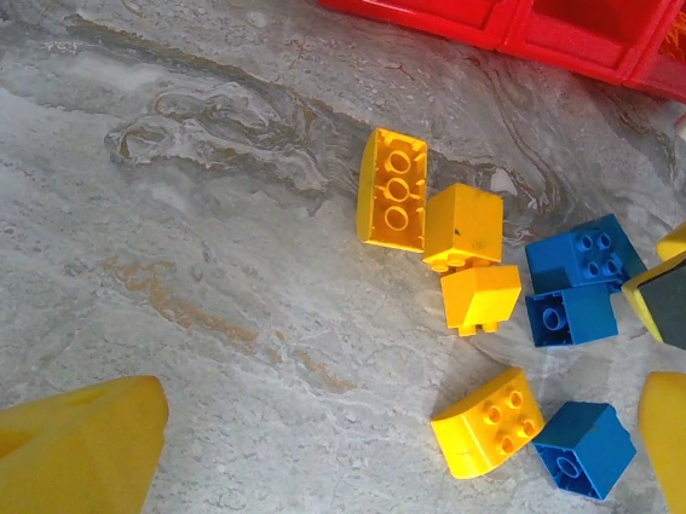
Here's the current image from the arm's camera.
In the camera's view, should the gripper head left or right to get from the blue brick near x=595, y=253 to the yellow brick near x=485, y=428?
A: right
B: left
B
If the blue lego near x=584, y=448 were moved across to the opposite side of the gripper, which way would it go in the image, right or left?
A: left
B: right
A
